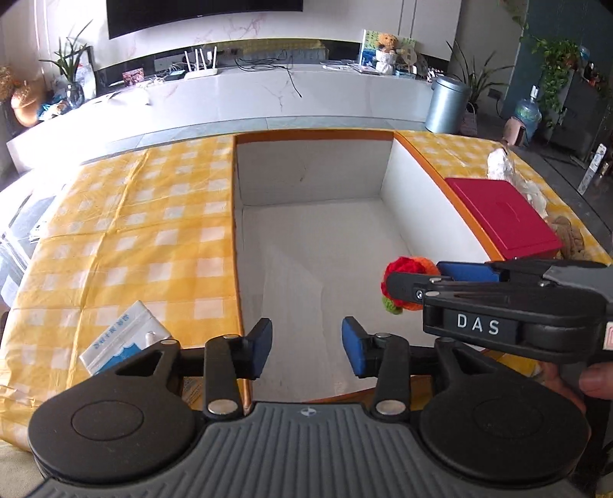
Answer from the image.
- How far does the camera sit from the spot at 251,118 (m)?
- 1.546 m.
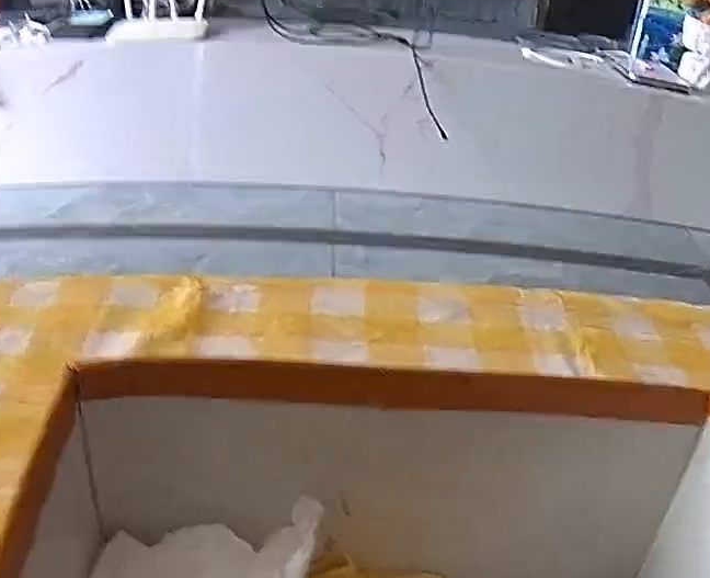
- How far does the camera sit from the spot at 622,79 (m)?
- 1.578 m.
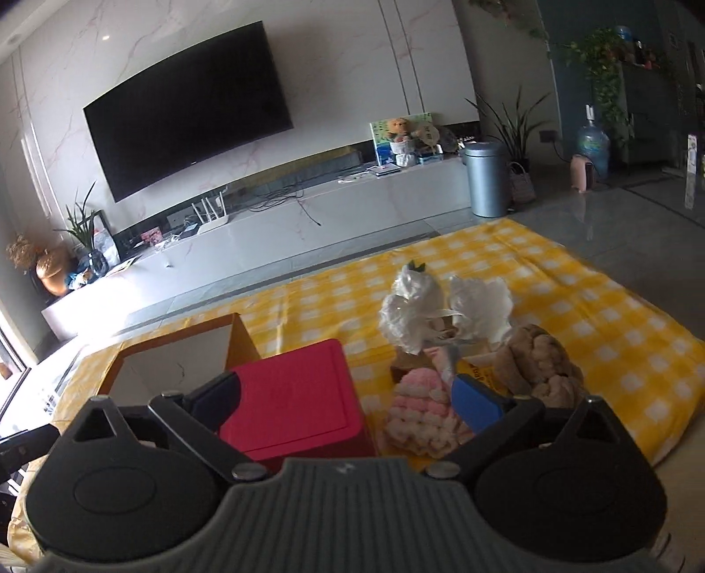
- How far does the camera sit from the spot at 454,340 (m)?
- 0.379 m.
